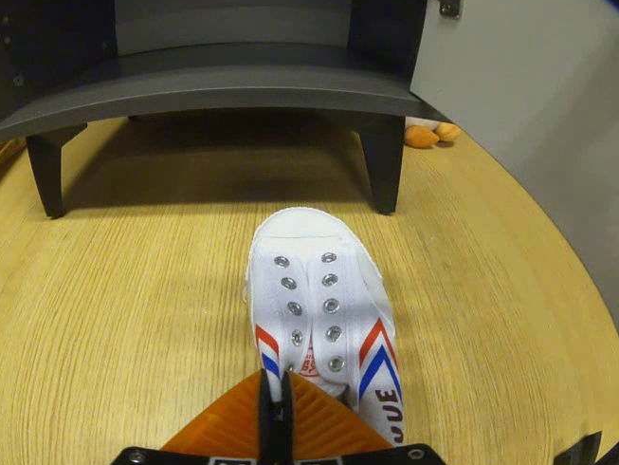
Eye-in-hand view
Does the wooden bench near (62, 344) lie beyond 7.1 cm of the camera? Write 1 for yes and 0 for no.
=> 1
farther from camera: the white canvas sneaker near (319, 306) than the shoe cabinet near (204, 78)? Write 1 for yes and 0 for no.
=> 0
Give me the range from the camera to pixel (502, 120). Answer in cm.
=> 11
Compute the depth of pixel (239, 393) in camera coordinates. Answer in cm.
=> 11
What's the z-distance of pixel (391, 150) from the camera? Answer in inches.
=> 9
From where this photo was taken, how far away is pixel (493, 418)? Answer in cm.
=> 13
